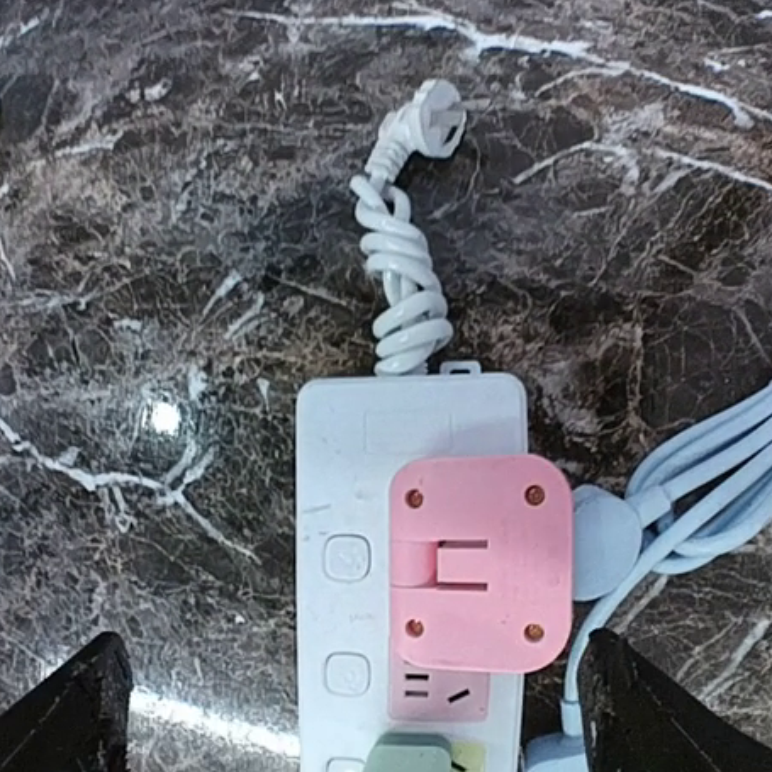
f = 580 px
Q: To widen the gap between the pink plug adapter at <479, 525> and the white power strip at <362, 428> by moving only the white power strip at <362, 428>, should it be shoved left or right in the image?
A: left
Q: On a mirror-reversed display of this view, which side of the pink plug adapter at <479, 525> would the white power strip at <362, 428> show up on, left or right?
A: right
